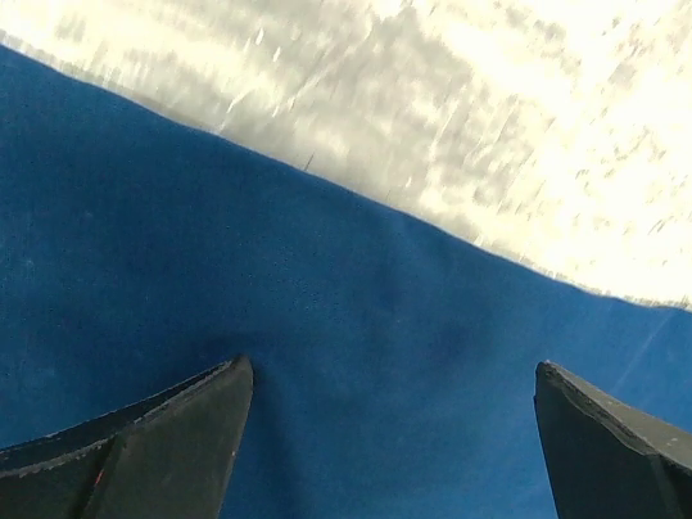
the cloth at <167, 251> offset left or right ... left by 0.06 meters
